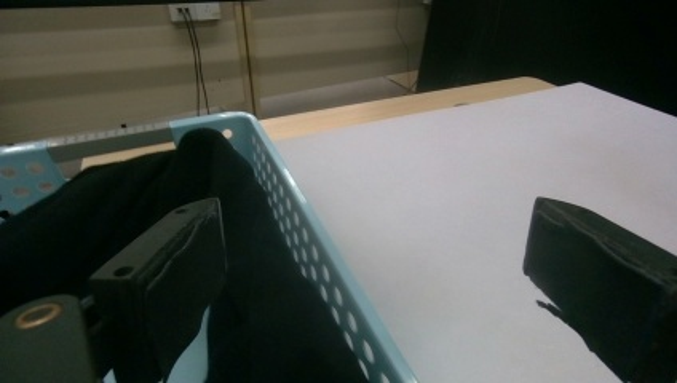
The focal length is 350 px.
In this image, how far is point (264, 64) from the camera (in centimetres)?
148.1

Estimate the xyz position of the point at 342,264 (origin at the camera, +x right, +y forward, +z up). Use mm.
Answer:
(2, 161, -34)

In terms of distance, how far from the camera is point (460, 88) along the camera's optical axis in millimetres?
639

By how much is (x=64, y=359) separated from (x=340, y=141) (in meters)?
0.385

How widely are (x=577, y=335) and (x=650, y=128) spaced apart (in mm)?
434

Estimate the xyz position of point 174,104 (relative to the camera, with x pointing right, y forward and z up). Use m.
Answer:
(-0.647, 1.367, 0.342)

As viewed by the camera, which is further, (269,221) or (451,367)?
(269,221)

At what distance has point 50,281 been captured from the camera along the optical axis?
210 millimetres

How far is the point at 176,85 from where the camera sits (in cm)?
133.4

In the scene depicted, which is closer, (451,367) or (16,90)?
(451,367)

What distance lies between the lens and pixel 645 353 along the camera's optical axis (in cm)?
6.1

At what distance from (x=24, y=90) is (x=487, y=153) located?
1.397 metres

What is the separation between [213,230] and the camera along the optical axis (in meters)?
0.089

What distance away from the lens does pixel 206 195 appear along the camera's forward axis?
226 millimetres

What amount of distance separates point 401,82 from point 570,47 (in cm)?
120.2

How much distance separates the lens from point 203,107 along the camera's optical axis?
143.2cm

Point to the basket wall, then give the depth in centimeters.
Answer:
[296, 192], 20.3 centimeters

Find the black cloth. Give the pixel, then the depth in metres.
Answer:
(95,208), 0.223 metres
